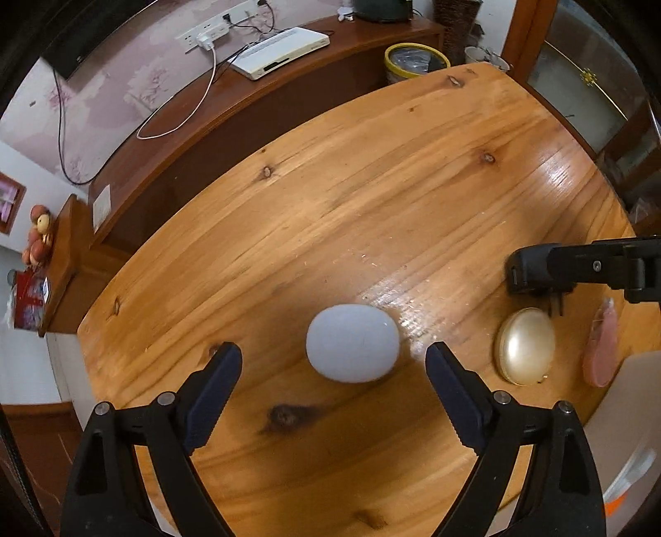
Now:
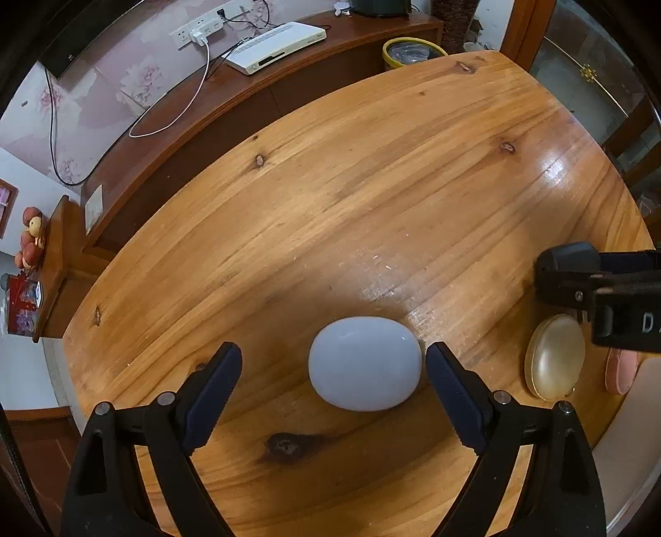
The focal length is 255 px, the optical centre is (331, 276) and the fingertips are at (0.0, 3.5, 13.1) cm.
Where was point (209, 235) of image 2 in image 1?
[224, 235]
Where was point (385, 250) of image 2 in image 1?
[371, 250]
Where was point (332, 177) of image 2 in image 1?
[330, 187]
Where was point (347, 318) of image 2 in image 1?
[339, 305]
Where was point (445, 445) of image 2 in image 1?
[426, 420]
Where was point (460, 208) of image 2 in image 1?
[437, 215]
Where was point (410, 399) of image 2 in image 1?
[392, 376]
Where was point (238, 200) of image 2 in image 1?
[249, 206]
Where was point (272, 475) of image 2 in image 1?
[273, 445]
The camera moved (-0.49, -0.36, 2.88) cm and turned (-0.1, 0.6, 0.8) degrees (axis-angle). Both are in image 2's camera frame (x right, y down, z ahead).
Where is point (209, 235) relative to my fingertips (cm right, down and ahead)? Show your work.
Same point in image 1: (224, 235)
Lens distortion: too large to triangulate
Depth ≈ 15.4 cm
Right of the camera ≈ -8.1 cm
Down from the camera ≈ -2.7 cm
Offset = (right, down, depth) - fingertips = (-8.1, -2.7, 15.4) - (0.0, 3.5, 13.1) = (-8.1, -6.2, 2.3) cm
If I closed now, would that point be between the fingertips? no
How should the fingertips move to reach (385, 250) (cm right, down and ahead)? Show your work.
Same point in image 1: (371, 250)
Lens distortion: small
With the camera's turn undone = (371, 250) rotated by (0.1, -0.6, -0.8) degrees = (368, 249)
Disparity in x = 368 - 385 = -17 px
Pixels from centre = 368 - 331 = 37 px
Depth = (focal length * move right - pixels from centre * move ahead) / disparity = (255 * (-0.49) - 37 * 2.88) / (-17) = (-124.95 - 106.56) / (-17) = -231.51 / (-17) = 13.6 cm
Right of the camera = (x - centre x) * depth / focal length = (385 - 331) * 13.6 / 255 = 2.9 cm
Down from the camera = (y - centre y) * depth / focal length = (250 - 276) * 13.6 / 255 = -1.4 cm
Offset = (right, down, depth) - fingertips = (2.9, -1.4, 13.6) - (0.0, 3.5, 13.1) = (2.9, -4.9, 0.5) cm
If I closed now, would that point be between the fingertips? no
